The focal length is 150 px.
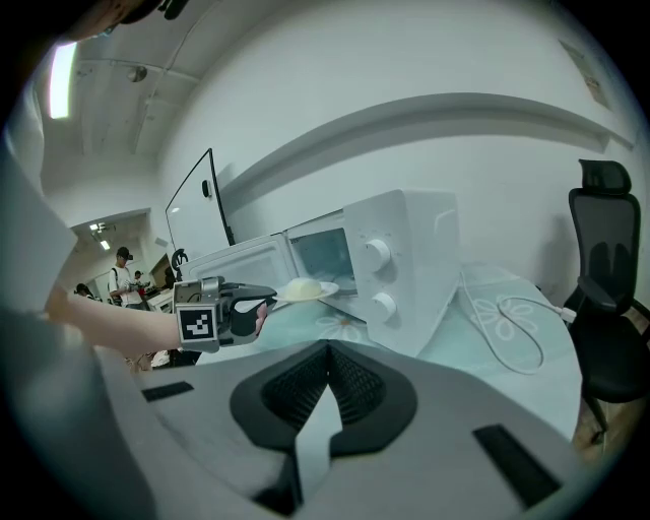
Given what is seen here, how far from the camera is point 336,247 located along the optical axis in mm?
647

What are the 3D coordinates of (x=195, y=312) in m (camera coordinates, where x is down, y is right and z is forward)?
(0.067, -0.173, 0.160)

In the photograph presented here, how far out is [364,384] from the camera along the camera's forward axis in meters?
0.067

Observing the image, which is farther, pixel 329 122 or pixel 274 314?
pixel 329 122

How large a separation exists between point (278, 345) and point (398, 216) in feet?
1.211

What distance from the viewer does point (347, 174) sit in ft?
2.553

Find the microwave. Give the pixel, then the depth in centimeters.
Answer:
[406,258], 16.2 centimeters

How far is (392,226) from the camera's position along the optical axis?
0.532 feet

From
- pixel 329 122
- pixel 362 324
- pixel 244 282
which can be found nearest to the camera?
pixel 362 324

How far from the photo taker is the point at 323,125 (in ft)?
2.009

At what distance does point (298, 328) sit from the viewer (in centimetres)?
39.2

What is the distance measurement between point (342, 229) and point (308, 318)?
0.921ft

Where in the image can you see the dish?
(327, 289)

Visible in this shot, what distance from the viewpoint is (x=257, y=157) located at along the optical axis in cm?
80.1

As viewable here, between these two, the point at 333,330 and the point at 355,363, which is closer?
the point at 355,363

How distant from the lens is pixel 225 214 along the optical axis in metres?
1.258

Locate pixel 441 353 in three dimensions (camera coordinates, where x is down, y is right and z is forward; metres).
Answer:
(0.156, 0.192, 0.201)

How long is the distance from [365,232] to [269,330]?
38.5 centimetres

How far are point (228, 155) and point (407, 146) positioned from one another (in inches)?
46.90
